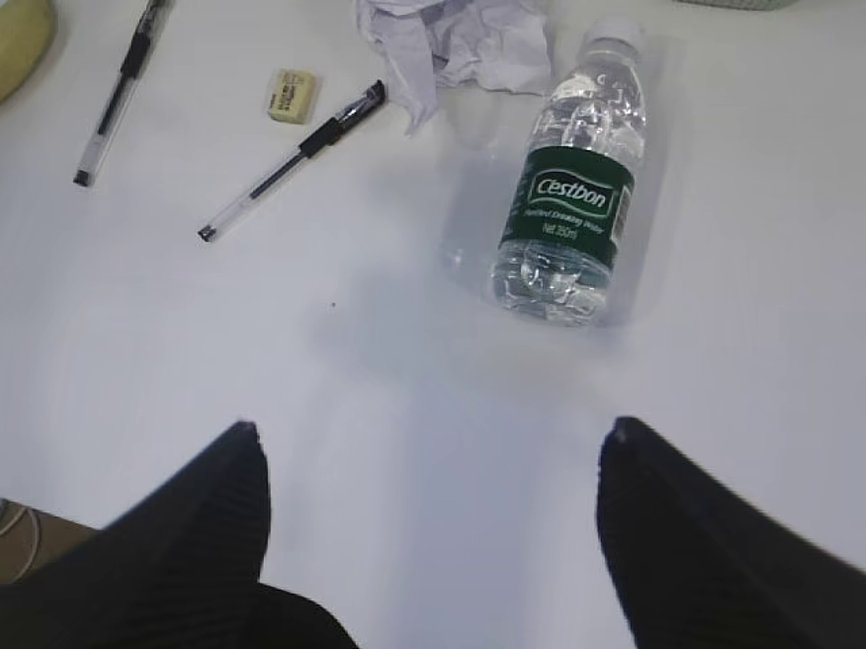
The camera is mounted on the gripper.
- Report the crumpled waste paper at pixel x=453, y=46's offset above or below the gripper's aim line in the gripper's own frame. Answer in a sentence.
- The gripper should go 4.4 cm up.
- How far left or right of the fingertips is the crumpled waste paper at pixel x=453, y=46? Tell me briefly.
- 2.3 cm to the right, more or less.
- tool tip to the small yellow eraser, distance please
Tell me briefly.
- 35.4 cm, roughly.
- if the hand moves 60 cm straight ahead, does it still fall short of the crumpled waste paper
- No.
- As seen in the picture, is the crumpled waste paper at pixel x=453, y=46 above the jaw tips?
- Yes.
